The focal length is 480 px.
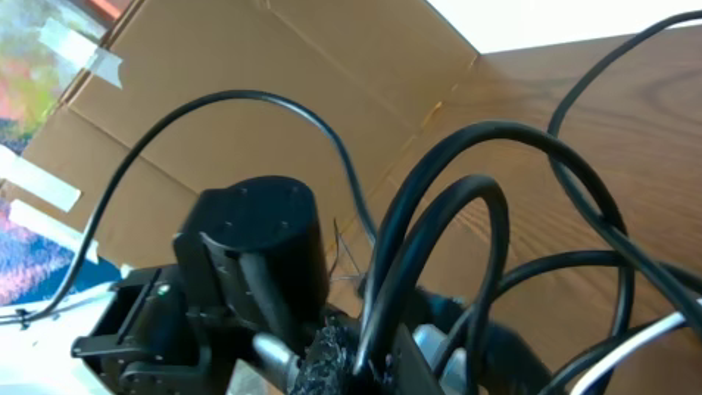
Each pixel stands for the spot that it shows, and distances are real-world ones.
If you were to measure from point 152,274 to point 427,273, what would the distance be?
465 millimetres

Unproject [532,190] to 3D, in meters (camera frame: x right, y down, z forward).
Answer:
(0.234, -0.009, 0.617)

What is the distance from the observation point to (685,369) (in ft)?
1.16

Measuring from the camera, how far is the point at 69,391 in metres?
0.29

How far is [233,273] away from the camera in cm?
22.8

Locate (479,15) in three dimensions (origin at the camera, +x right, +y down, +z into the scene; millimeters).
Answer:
(246, -349, 908)

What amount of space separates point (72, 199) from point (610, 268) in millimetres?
918

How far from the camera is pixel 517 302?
1.726 feet

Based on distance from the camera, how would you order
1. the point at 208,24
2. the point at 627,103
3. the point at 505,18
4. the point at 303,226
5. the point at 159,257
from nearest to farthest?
the point at 303,226 < the point at 627,103 < the point at 505,18 < the point at 208,24 < the point at 159,257

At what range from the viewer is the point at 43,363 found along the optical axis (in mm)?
278

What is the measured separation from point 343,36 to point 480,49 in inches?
11.92

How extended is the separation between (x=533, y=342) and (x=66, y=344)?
40.6 cm

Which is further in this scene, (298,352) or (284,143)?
(284,143)

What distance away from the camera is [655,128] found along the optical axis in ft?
1.69

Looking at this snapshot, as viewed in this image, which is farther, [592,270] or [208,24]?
[208,24]

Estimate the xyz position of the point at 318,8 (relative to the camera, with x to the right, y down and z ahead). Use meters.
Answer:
(-0.064, -0.377, 0.944)

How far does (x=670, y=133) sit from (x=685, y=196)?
0.09 meters

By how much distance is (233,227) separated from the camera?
0.743 feet

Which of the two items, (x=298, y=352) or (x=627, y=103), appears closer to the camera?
(x=298, y=352)

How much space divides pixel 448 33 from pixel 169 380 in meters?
0.93

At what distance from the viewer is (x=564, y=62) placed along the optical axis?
0.74 meters

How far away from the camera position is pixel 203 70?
3.026 feet

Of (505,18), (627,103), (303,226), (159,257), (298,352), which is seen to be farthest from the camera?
(159,257)
